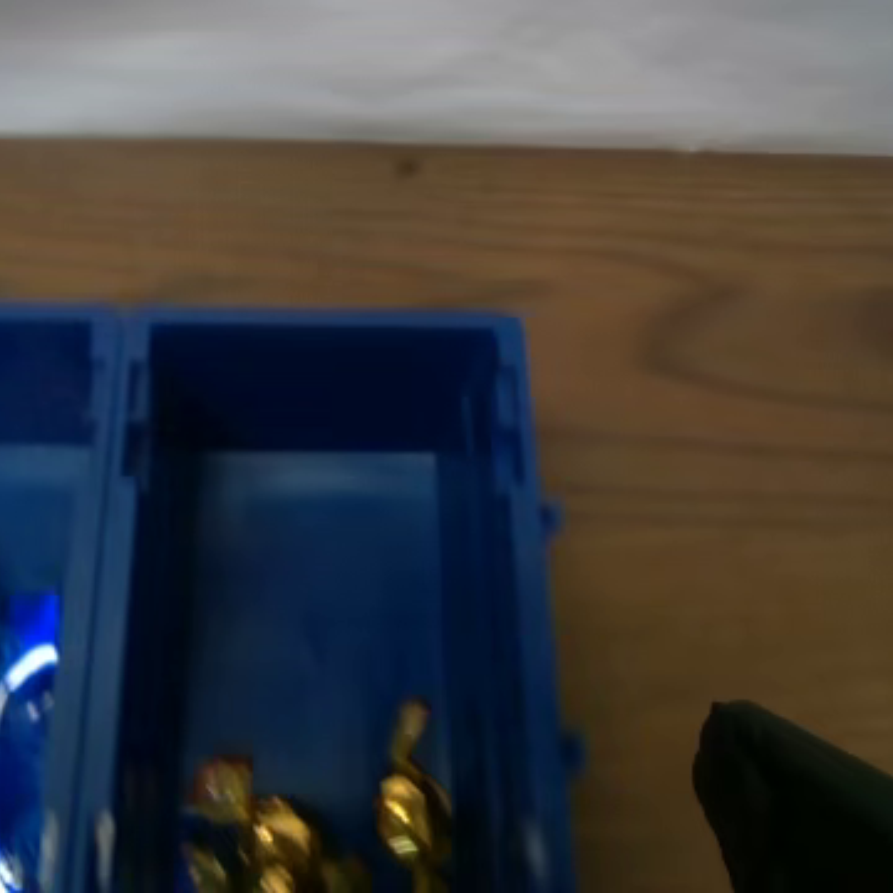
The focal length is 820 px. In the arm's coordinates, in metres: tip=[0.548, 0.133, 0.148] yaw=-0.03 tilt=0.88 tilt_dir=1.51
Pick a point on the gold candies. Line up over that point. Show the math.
Gold candies: pixel (296, 814)
Spot straight below the gripper: (306, 747)
Error right in the picture ≈ -0.002 m
Error up in the picture ≈ -0.018 m
Picture right, in the arm's axes = (cos(yaw), sin(yaw)) = (cos(-0.03), sin(-0.03)) = (1.000, -0.030)
Picture up, in the arm's axes = (-sin(yaw), cos(yaw)) = (0.030, 1.000)
Move = error right · picture right + error up · picture up = -0.002 · (1.000, -0.030) + (-0.018) · (0.030, 1.000) = (-0.003, -0.018) m
Goal = tip + move = (0.548, 0.133) + (-0.003, -0.018) = (0.545, 0.115) m
Length of the move = √((-0.003)² + (-0.018)²) = 0.018 m
Lined up before the move (within 0.02 m)? 0.018 < 0.02, so yes
